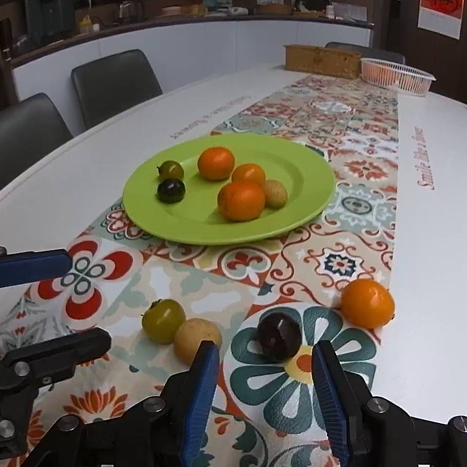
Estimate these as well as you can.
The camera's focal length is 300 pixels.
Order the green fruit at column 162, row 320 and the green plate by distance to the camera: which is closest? the green fruit
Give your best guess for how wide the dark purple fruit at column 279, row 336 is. 2.6 centimetres
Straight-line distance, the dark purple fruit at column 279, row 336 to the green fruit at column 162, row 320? 7.0 centimetres
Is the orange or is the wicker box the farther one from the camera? the wicker box
